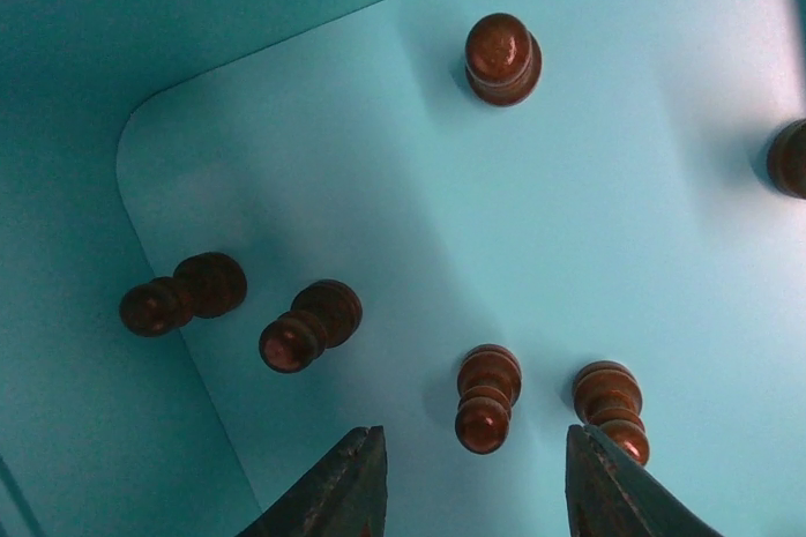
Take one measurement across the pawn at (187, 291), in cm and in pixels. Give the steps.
Actual span ~ 2.8 cm
Opposite edges: (119, 315), (243, 273)
Span in pixels = sqrt((243 - 119)**2 + (315 - 273)**2) = 131 px
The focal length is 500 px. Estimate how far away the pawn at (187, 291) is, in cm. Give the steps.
Depth = focal length * actual span / span in pixels = 500 * 2.8 / 131 = 10.7 cm
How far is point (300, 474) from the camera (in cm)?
13.6
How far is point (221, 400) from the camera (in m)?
0.133
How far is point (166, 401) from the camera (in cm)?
12.0
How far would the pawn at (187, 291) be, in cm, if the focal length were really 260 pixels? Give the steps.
Depth = focal length * actual span / span in pixels = 260 * 2.8 / 131 = 5.6 cm
